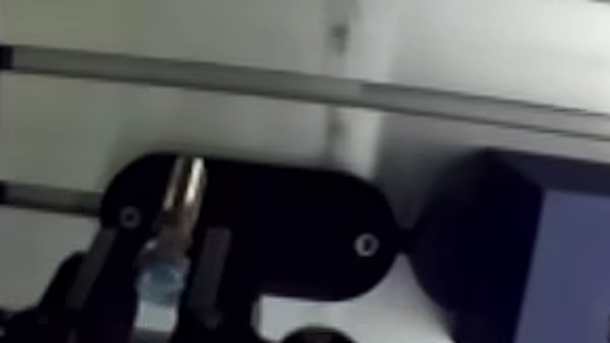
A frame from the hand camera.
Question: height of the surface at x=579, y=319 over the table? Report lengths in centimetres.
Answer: 7.0

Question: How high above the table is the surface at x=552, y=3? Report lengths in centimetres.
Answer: 0.0

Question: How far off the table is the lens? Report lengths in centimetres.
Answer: 27.7

